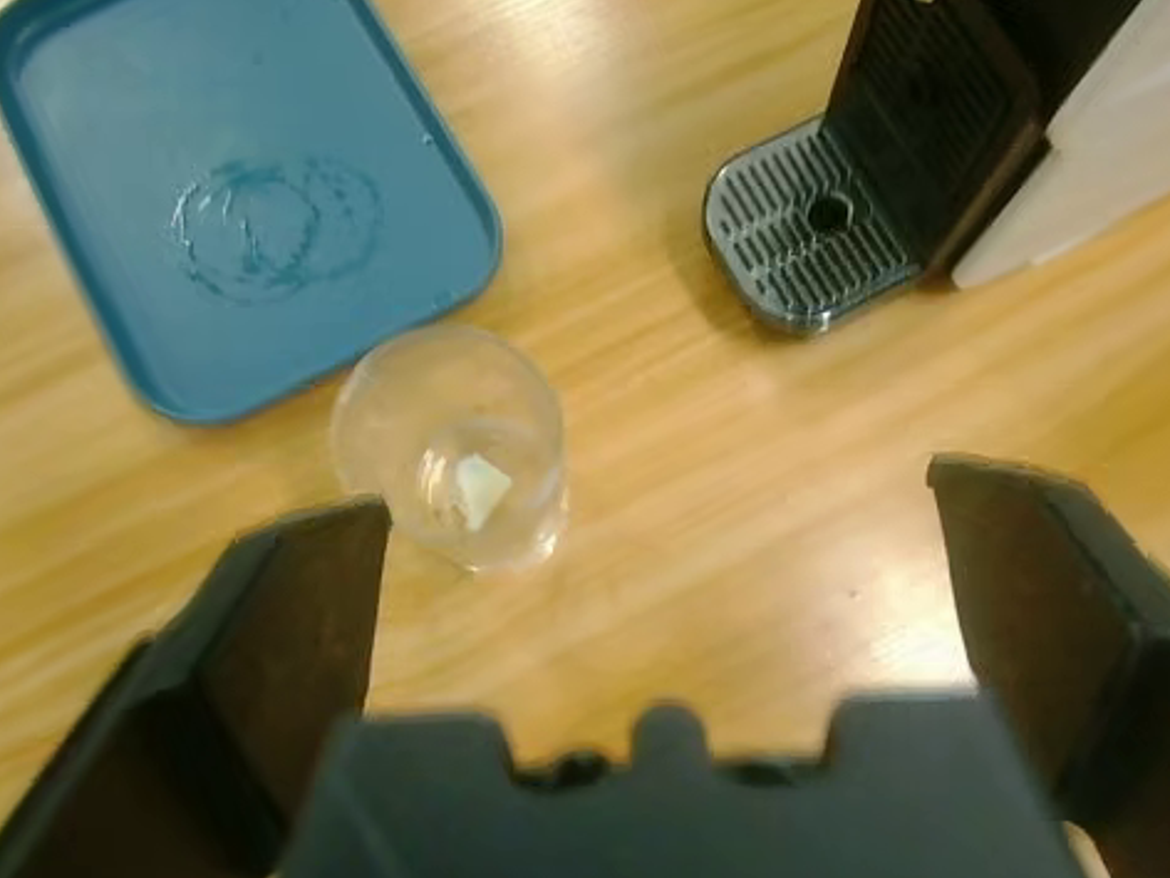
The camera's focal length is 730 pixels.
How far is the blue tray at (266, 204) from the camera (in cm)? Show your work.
True size: about 17.0 cm
Edge pixels: (60, 241), (406, 68)
Apparent size = sqrt((406 - 60)^2 + (241 - 68)^2) = 387 px
Depth = focal length * true size / apparent size = 730 * 17.0 / 387 = 32.1 cm
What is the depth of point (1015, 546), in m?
0.100
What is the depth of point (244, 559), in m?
0.089
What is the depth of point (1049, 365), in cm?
33.8
